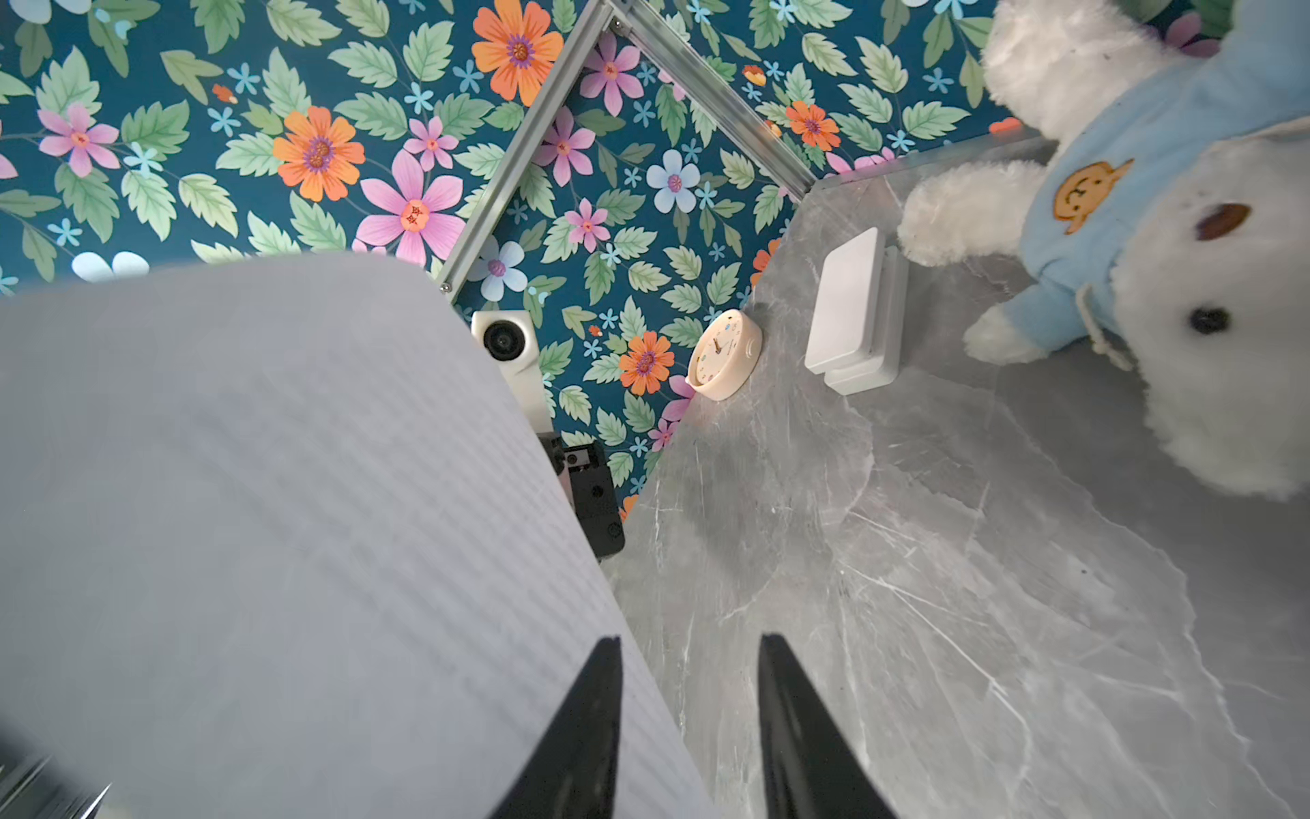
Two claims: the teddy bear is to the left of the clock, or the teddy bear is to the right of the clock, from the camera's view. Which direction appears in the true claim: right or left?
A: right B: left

A

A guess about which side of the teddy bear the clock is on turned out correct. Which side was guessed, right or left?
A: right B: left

B

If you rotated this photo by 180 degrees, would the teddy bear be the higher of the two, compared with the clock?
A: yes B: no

B

